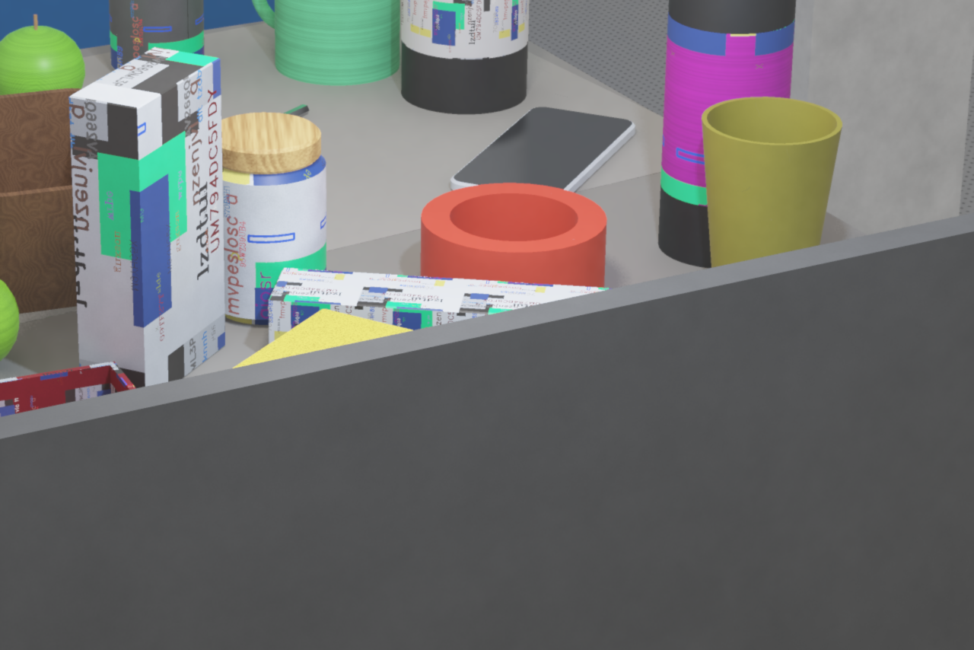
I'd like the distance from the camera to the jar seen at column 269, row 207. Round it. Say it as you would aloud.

One hundred seventy-four centimetres.

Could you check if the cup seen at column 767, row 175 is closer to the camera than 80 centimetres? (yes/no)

No.

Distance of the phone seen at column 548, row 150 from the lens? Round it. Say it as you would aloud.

Two hundred two centimetres.

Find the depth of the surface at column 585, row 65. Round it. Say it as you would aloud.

Four hundred nineteen centimetres.

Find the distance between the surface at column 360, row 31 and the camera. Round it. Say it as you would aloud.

Two hundred fourteen centimetres.

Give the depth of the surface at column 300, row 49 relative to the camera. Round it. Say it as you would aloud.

Two hundred fifteen centimetres.

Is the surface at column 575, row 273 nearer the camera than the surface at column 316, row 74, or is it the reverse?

The surface at column 575, row 273.

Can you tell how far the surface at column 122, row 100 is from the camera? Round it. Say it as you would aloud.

One hundred sixty-one centimetres.

